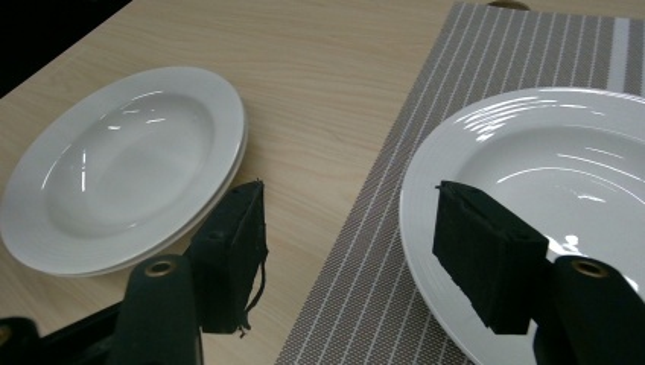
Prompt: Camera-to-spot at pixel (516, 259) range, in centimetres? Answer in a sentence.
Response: That's 7.0 centimeters.

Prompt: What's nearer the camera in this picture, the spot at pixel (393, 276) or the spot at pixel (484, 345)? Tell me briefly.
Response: Should be the spot at pixel (484, 345).

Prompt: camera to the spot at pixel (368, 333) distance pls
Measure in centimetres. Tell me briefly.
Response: 20.5 centimeters or so.

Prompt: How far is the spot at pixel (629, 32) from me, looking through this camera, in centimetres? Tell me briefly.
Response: Close to 30.7 centimeters.

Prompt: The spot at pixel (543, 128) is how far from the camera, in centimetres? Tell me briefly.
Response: Roughly 23.5 centimeters.

